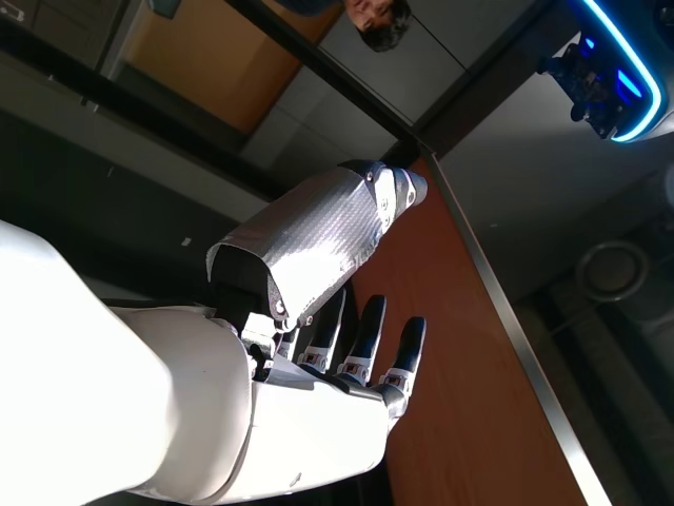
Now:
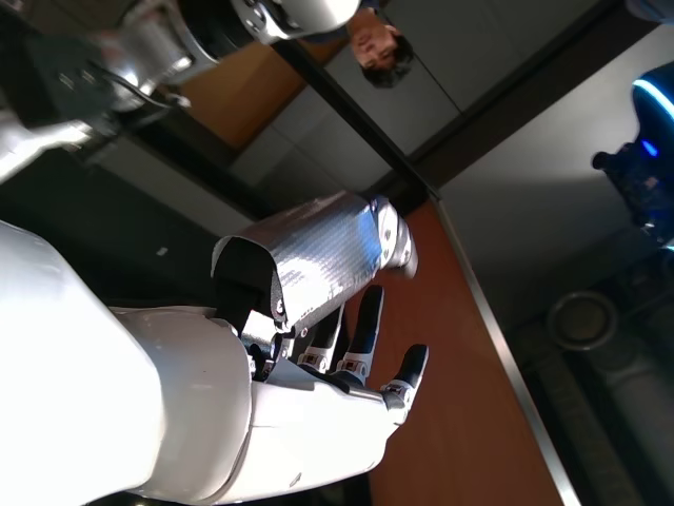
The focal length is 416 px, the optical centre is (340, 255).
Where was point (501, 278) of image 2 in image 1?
[524, 236]
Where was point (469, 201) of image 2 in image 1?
[482, 160]
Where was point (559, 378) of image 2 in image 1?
[593, 333]
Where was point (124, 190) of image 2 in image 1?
[143, 186]
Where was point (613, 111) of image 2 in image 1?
hidden
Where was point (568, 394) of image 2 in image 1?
[603, 348]
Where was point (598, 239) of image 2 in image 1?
[623, 186]
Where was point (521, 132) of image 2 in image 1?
[529, 81]
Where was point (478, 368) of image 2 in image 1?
[469, 302]
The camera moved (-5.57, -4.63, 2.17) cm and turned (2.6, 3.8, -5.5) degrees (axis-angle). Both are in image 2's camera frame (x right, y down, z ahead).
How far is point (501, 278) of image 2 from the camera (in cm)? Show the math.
In image 1: (524, 236)
Lens distortion: small
Corrected for the turn = (524, 236) rotated by (-2.6, -3.8, 5.5) degrees = (492, 271)
Shift in x = 492 - 501 = -9 px, too small to triangulate
Estimated depth ≈ 290.6 cm
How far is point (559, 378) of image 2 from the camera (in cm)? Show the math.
In image 1: (593, 333)
Lens distortion: small
Corrected for the turn = (593, 333) rotated by (-2.6, -3.8, 5.5) degrees = (550, 372)
Shift in x = 550 - 559 = -9 px, too small to triangulate
Estimated depth ≈ 297.6 cm
